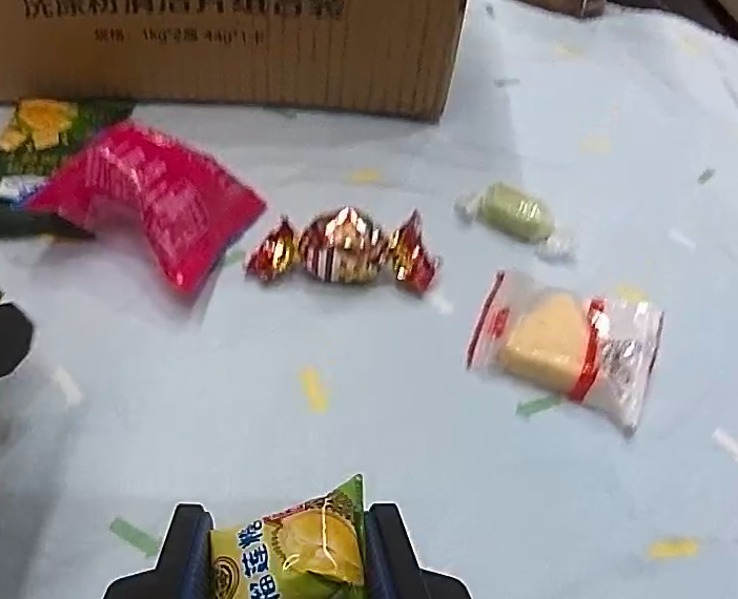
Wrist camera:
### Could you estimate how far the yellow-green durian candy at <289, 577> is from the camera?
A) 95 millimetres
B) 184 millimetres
A)

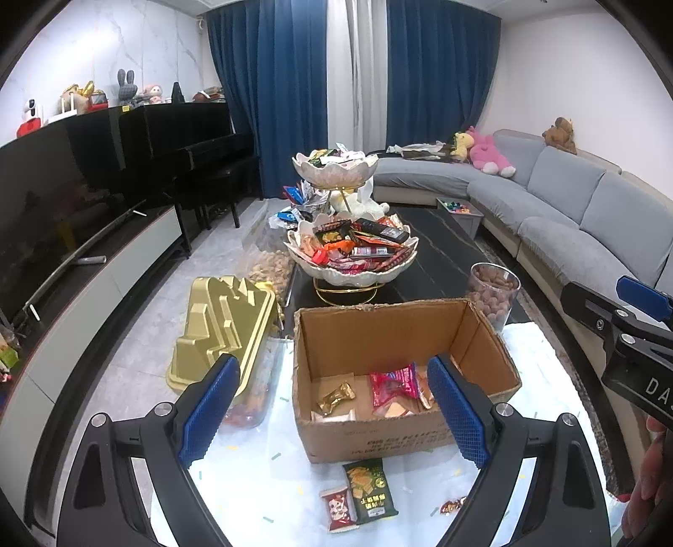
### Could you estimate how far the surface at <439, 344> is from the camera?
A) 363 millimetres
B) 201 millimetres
A)

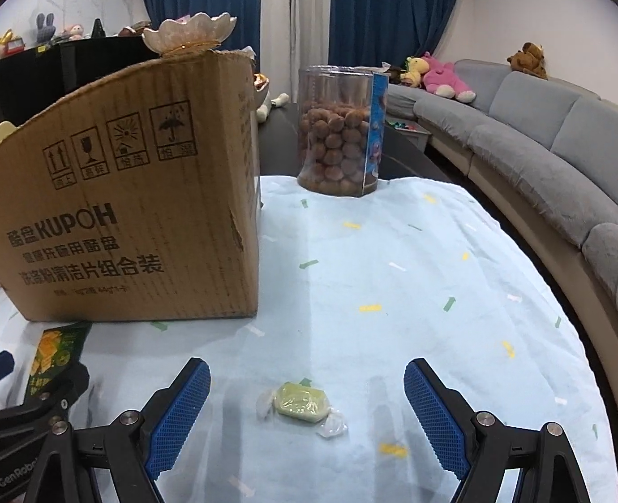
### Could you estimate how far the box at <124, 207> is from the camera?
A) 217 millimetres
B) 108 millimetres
B)

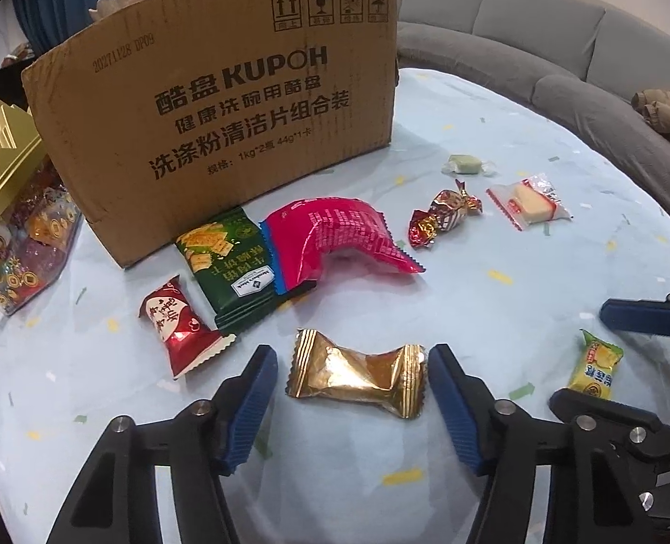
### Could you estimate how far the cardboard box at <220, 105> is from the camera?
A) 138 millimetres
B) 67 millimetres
A)

